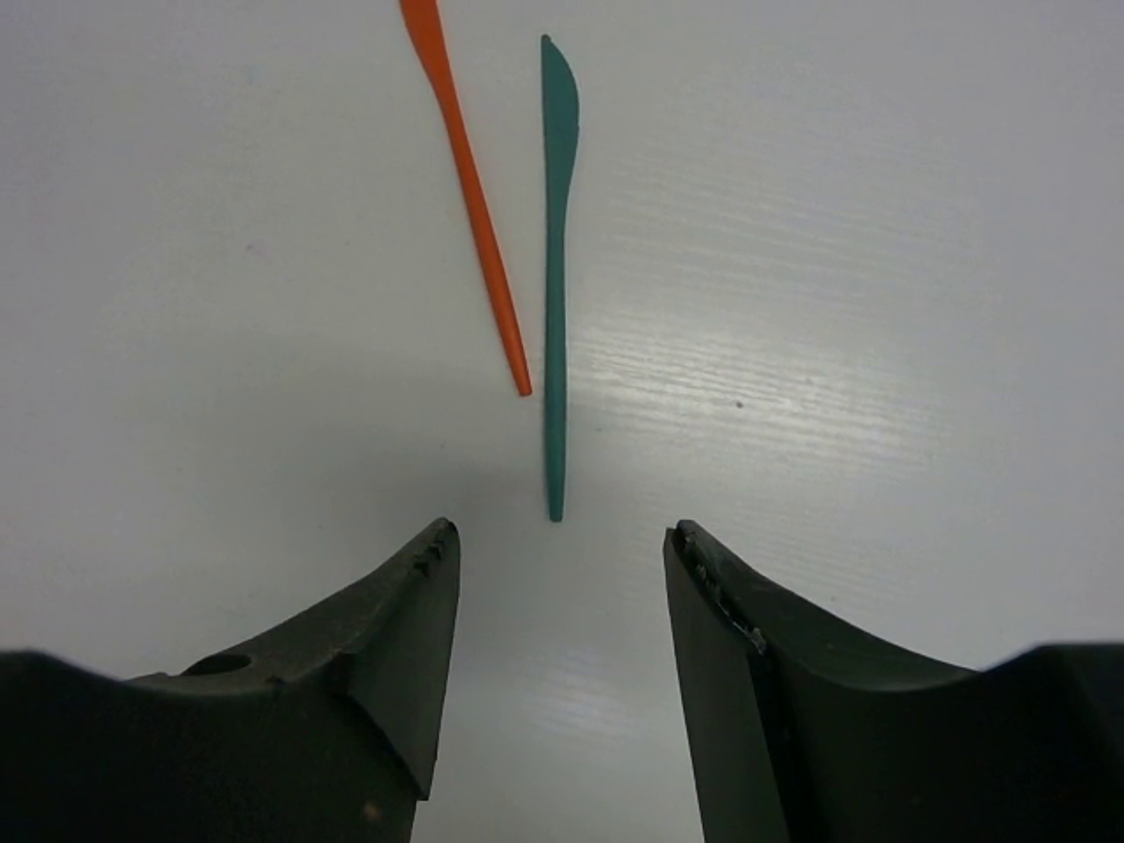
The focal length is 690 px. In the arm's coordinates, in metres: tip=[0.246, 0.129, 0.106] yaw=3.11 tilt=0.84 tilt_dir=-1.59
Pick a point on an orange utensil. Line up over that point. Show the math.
Orange utensil: pixel (434, 53)
Spot straight below the gripper: (564, 490)
Gap right in the picture: about -0.048 m
Gap up in the picture: about 0.170 m
Picture right, in the arm's axes = (cos(yaw), sin(yaw)) = (cos(3.11), sin(3.11)) = (-1.000, 0.032)
Picture up, in the arm's axes = (-sin(yaw), cos(yaw)) = (-0.032, -1.000)
Move = gap right * picture right + gap up * picture up = -0.048 * (-1.000, 0.032) + 0.170 * (-0.032, -1.000) = (0.043, -0.172) m
New position = tip + move = (0.246, 0.129) + (0.043, -0.172) = (0.289, -0.043) m
Distance to move = sqrt(0.043^2 + (-0.172)^2) = 0.177 m
Already lined up (within 0.02 m)? 0.177 >= 0.02, so no
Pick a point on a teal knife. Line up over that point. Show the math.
Teal knife: pixel (559, 92)
Spot straight below the gripper: (564, 490)
Gap right in the picture: about 0.000 m
Gap up in the picture: about 0.154 m
Picture right, in the arm's axes = (cos(yaw), sin(yaw)) = (cos(3.11), sin(3.11)) = (-1.000, 0.032)
Picture up, in the arm's axes = (-sin(yaw), cos(yaw)) = (-0.032, -1.000)
Move = gap right * picture right + gap up * picture up = 0.000 * (-1.000, 0.032) + 0.154 * (-0.032, -1.000) = (-0.005, -0.154) m
New position = tip + move = (0.246, 0.129) + (-0.005, -0.154) = (0.241, -0.025) m
Distance to move = sqrt((-0.005)^2 + (-0.154)^2) = 0.154 m
Already lined up (within 0.02 m)? 0.154 >= 0.02, so no
